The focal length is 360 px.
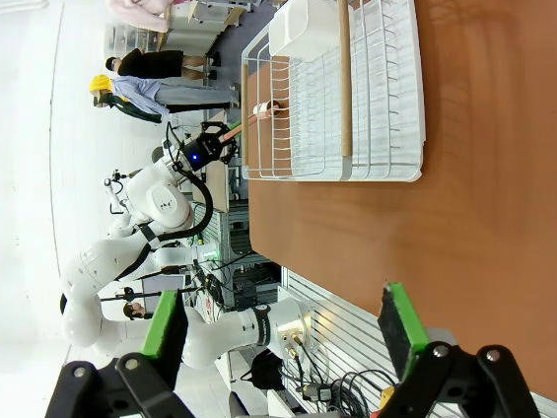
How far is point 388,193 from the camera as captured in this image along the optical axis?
1.877 ft

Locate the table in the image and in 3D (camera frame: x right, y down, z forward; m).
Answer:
[504, 163], at (0.269, -0.055, 0.365)

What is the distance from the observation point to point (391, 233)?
57.2 cm

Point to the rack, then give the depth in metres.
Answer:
[365,95], 0.605 metres

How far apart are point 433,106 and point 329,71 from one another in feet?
0.959

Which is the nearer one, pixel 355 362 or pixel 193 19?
pixel 355 362

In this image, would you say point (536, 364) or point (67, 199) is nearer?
point (536, 364)

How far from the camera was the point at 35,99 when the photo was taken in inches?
119.77

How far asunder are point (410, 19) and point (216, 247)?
182.9cm

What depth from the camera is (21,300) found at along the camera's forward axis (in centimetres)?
303.9

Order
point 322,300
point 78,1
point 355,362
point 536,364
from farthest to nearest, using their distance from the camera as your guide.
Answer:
point 78,1 → point 322,300 → point 355,362 → point 536,364

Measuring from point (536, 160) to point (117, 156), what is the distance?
3.780 m

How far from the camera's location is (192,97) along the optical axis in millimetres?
2817

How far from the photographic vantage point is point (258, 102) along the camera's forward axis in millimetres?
1059

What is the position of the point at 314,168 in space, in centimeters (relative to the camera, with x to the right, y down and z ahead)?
(8.1, -9.1, 78.8)

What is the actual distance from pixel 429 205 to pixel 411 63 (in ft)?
0.719

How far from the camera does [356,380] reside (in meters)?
0.833

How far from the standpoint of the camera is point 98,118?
336.9cm

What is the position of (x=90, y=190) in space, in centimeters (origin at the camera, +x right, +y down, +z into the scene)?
(-197.2, -19.0, 338.3)
